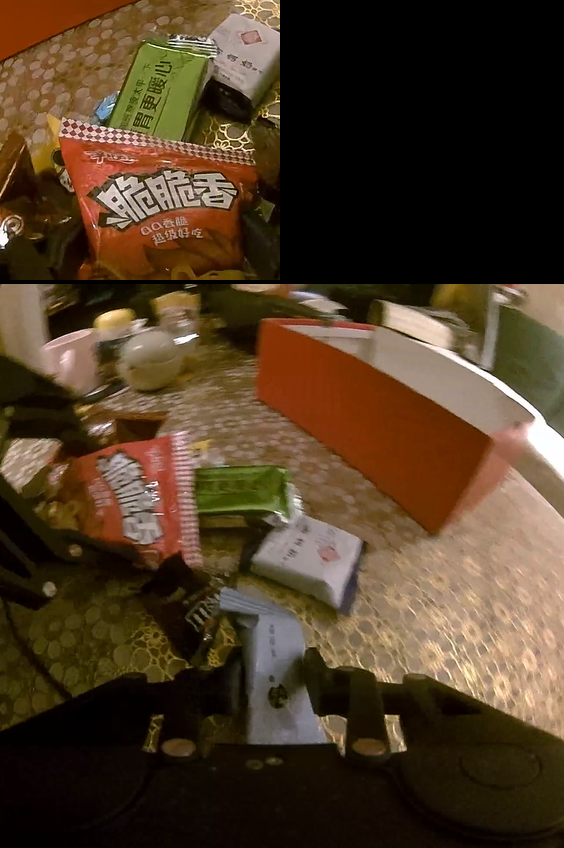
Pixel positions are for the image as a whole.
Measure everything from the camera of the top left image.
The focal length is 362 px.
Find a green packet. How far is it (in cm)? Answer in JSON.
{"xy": [157, 90], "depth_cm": 20.8}
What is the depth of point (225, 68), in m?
0.226
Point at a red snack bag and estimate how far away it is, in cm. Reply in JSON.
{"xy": [164, 210], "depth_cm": 13.5}
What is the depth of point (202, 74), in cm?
21.1
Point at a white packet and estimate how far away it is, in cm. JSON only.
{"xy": [249, 56], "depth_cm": 22.6}
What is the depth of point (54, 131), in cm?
21.0
